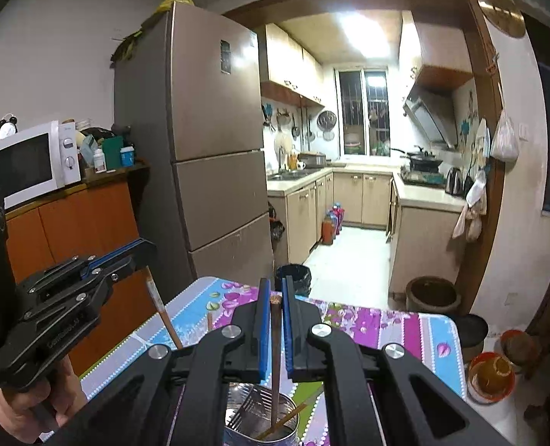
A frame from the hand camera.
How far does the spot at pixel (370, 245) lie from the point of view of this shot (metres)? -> 2.487 m
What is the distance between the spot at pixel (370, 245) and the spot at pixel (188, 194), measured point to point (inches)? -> 86.5 in
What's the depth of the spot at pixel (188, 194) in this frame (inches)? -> 32.3 in
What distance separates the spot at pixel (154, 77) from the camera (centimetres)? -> 71.1 cm
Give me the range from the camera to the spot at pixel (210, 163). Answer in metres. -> 0.891 m
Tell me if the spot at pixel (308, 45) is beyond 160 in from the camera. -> no
